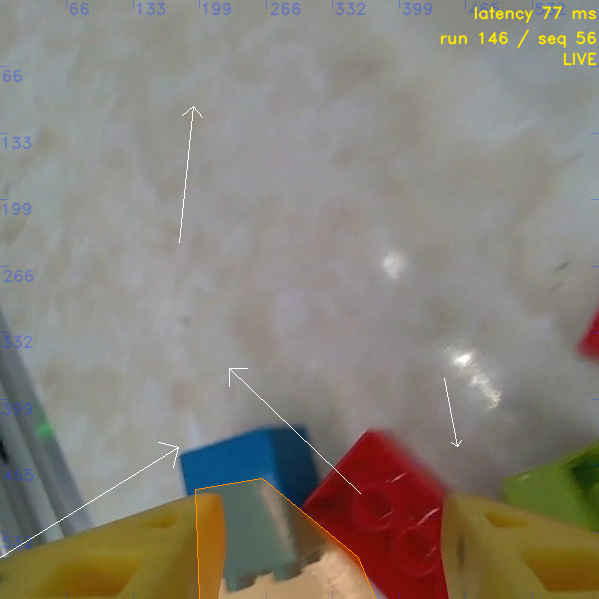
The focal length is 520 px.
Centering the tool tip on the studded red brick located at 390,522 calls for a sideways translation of 0.7 inches right.
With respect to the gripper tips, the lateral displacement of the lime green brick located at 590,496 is 2.6 inches right.
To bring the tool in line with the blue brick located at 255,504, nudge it left.
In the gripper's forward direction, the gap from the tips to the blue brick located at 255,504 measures 1.8 inches.
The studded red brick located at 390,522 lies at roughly 5.8 inches from the camera.
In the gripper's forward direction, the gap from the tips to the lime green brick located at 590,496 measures 1.2 inches.
